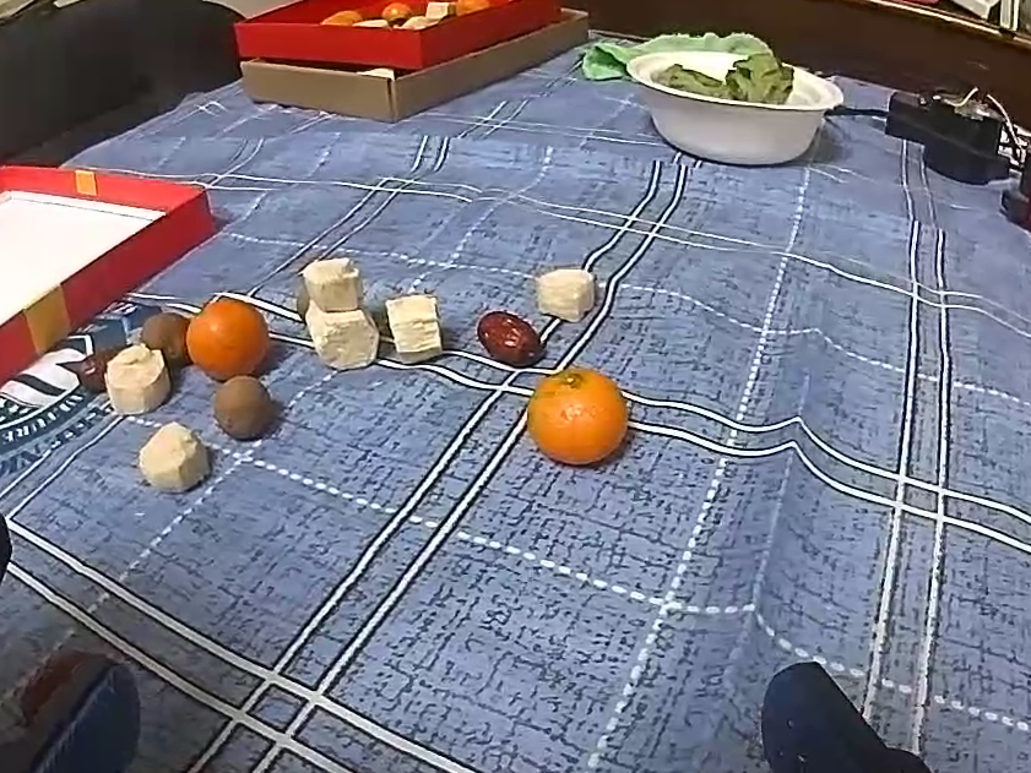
If something struck the red tray near (x=291, y=33) on its right as seen in the photo, would the red tray near (x=291, y=33) move toward the middle or the edge of the frame?
Answer: the edge
Stitching this image onto the right end of a panorama, would the red tray near (x=291, y=33) sit nearer the stitch line than the far edge?
Answer: yes
